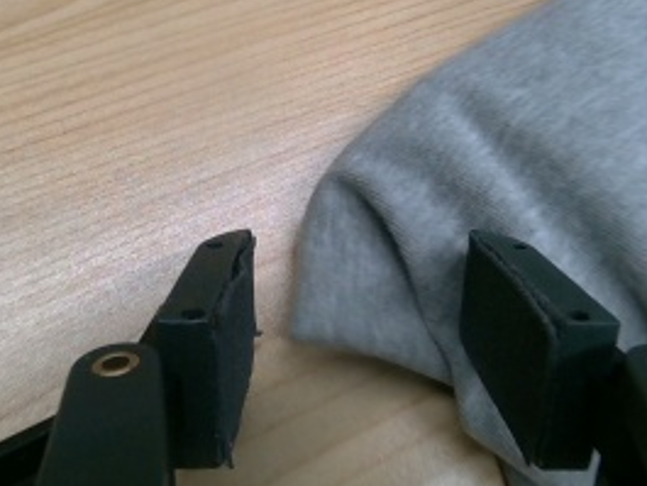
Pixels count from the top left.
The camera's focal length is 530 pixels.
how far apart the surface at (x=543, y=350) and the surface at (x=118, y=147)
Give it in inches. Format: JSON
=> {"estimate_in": 3.8}
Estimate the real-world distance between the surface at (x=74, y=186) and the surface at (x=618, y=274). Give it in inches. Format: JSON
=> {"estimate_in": 4.3}
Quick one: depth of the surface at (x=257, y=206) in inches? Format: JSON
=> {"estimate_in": 4.8}
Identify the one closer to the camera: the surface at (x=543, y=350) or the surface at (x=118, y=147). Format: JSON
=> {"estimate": "surface at (x=543, y=350)"}
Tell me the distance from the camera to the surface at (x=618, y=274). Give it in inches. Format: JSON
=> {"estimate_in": 3.8}
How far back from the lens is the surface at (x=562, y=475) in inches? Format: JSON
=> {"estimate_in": 3.5}
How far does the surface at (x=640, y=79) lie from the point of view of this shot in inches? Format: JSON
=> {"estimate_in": 5.1}
